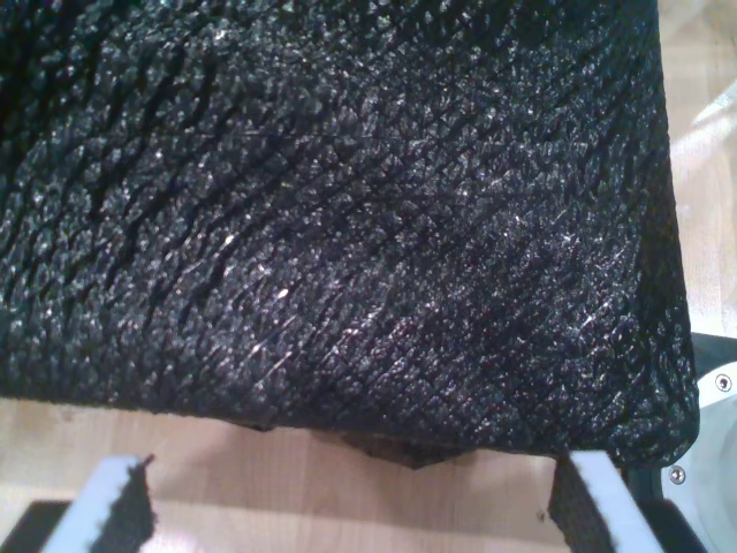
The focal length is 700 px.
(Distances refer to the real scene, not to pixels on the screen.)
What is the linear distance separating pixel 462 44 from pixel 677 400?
16.6cm

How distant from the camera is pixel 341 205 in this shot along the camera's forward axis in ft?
0.856

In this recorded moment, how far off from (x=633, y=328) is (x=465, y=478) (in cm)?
11.2

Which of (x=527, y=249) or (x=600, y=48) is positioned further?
(x=600, y=48)

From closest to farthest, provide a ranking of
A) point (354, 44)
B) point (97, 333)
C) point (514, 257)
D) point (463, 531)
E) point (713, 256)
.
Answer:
1. point (97, 333)
2. point (514, 257)
3. point (354, 44)
4. point (463, 531)
5. point (713, 256)

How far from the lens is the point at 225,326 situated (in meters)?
0.240

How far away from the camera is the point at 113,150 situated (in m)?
0.257

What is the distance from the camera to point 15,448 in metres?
0.301

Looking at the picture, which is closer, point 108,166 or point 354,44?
point 108,166

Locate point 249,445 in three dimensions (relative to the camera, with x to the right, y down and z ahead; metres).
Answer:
(-0.054, 0.073, 0.315)

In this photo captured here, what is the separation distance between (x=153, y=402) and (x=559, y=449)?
0.140 m

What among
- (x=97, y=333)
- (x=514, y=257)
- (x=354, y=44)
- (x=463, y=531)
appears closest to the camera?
(x=97, y=333)

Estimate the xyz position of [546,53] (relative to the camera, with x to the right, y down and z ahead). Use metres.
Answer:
(0.076, -0.099, 0.306)

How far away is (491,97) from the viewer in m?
0.292

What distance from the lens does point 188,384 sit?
23.6 cm

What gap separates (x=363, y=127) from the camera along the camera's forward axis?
0.903 feet

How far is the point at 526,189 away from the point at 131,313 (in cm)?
15.4

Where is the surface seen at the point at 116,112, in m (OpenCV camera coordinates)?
(-0.094, -0.063, 0.263)

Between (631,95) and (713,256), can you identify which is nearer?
(631,95)

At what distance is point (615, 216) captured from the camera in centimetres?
27.8

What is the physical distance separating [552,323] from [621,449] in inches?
1.98

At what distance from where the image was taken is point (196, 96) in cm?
27.0

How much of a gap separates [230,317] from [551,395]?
0.115 m
